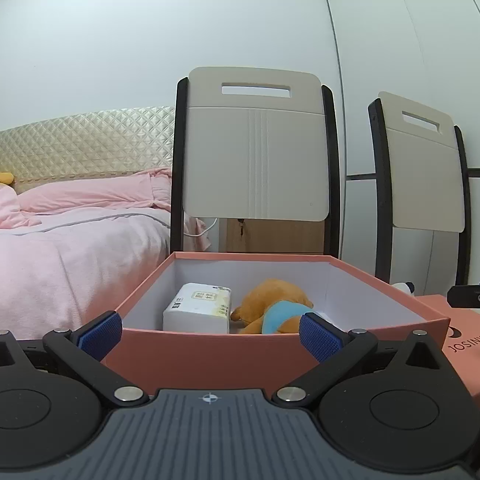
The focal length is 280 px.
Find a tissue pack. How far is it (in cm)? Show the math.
Location: (199, 308)
Opposite edges: (167, 306), (229, 309)
Size in pixels = sqrt((229 - 167)^2 + (309 - 306)^2) = 62 px
Physical size: about 8.5 cm
Depth = focal length * physical size / size in pixels = 280 * 8.5 / 62 = 38.4 cm
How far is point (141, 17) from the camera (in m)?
1.18
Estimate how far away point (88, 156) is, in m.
1.21
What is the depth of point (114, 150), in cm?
121.3
